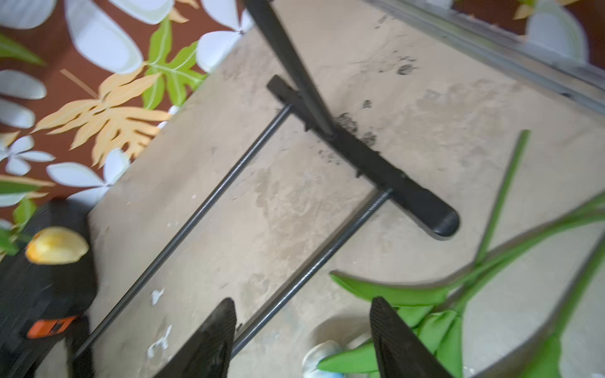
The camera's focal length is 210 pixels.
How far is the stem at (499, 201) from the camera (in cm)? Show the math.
Actual size ≈ 12.8 cm
Opposite edges: (477, 265), (526, 130)
Size in pixels = √((526 − 477)² + (265 − 130)²) = 144 px
Distance from the camera = focal length × actual size / size in pixels = 210 × 12.8 / 144 = 18.7 cm
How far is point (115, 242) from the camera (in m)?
0.45
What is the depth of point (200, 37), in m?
0.45
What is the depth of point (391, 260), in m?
0.22
